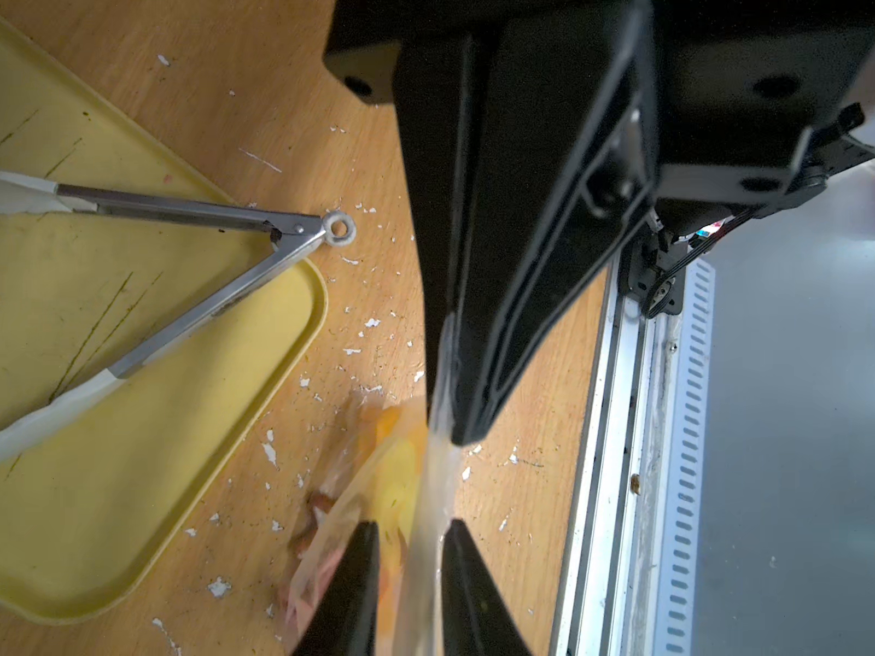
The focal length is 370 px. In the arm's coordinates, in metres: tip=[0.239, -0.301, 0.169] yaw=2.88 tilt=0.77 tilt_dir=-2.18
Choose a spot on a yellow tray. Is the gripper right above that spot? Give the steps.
Yellow tray: at (7, 304)
Going straight down, the gripper lands at: (403, 539)
Offset right in the picture ≈ -0.177 m
Offset up in the picture ≈ 0.090 m
Picture right, in the arm's axes = (cos(yaw), sin(yaw)) = (cos(2.88), sin(2.88)) = (-0.966, 0.259)
Picture up, in the arm's axes = (-sin(yaw), cos(yaw)) = (-0.259, -0.966)
Move = offset right × picture right + offset up × picture up = -0.177 × (-0.966, 0.259) + 0.090 × (-0.259, -0.966) = (0.148, -0.133) m
Goal = tip + move = (0.239, -0.301) + (0.148, -0.133) = (0.387, -0.434) m
Distance to move = √(0.148² + (-0.133)²) = 0.199 m
Lined up (within 0.02 m)? 0.199 ≥ 0.02, so no
